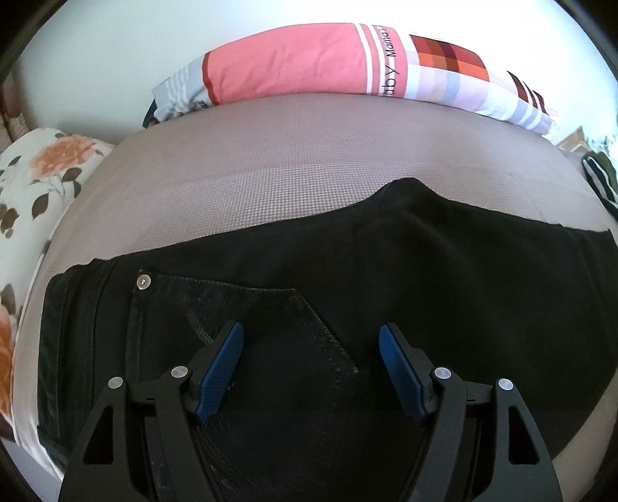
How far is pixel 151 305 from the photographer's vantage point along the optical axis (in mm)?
111

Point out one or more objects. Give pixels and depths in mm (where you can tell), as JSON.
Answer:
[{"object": "floral pillow", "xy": [42, 165]}, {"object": "metal rivet", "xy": [143, 280], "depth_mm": 118}, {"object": "taupe bed", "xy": [301, 154], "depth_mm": 236}, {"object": "back pocket", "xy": [270, 336], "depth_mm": 113}]

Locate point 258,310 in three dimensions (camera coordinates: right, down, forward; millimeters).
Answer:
(-27, 26, 121)

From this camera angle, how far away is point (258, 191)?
203 mm

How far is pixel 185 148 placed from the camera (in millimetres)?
273

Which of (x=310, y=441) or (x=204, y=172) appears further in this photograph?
(x=204, y=172)

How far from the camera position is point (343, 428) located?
88 millimetres

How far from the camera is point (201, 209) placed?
0.195 metres

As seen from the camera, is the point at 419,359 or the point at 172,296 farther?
the point at 172,296

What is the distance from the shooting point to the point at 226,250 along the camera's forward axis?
0.476 feet

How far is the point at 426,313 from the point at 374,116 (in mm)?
305

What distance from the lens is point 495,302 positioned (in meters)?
0.119

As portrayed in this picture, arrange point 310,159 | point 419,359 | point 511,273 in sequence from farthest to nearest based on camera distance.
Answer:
point 310,159 → point 511,273 → point 419,359

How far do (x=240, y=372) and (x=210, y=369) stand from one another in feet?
0.107

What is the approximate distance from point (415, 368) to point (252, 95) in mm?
474

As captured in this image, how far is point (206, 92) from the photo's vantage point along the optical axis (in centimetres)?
33.8

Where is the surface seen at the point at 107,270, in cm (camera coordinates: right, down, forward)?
(-13.5, 0.7, 11.6)
